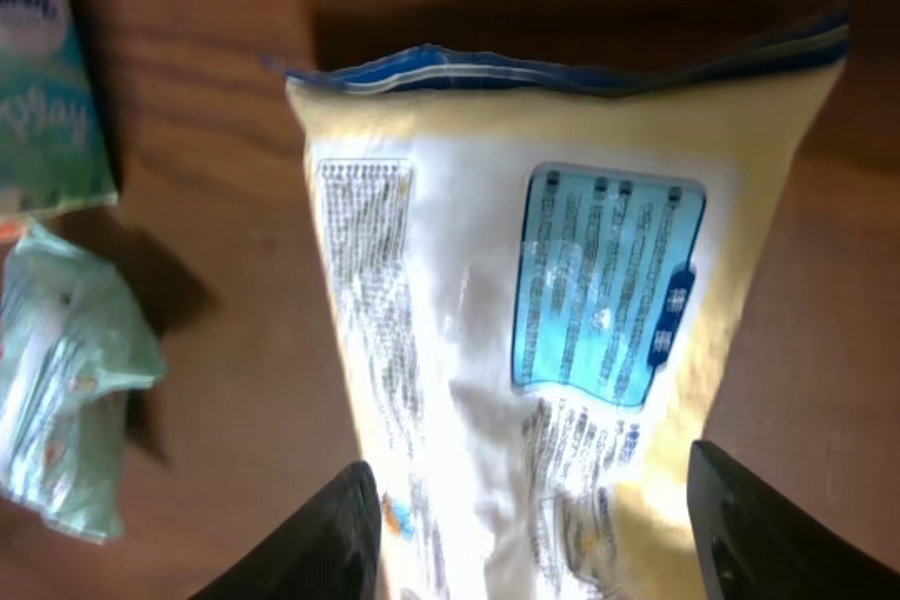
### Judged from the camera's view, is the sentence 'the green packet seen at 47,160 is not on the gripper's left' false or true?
false

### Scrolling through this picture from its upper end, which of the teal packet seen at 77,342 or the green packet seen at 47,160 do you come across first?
the green packet

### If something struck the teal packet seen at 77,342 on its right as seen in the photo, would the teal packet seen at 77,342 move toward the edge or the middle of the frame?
the edge

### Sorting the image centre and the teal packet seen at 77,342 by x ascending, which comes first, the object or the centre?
the object

